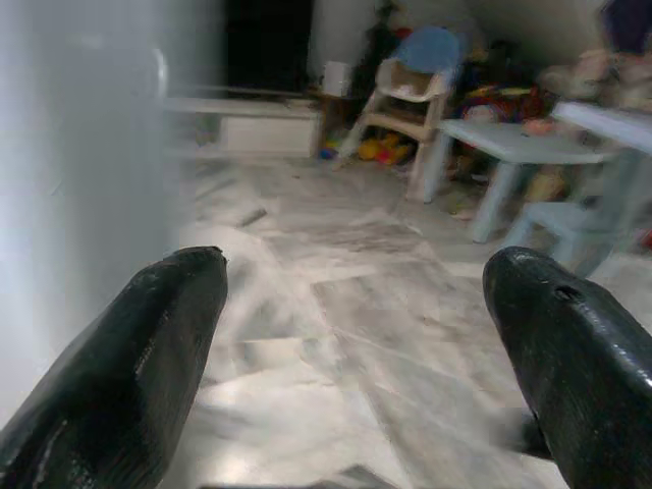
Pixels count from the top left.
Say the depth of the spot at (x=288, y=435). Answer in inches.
Roughly 35.5 in
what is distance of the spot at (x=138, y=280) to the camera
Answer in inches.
Roughly 3.1 in
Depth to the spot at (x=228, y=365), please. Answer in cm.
Roughly 103.0 cm
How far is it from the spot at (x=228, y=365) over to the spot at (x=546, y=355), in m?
Roughly 1.039 m
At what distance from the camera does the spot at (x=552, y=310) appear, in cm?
Roughly 7.3 cm
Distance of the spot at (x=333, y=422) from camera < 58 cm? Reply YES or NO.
NO
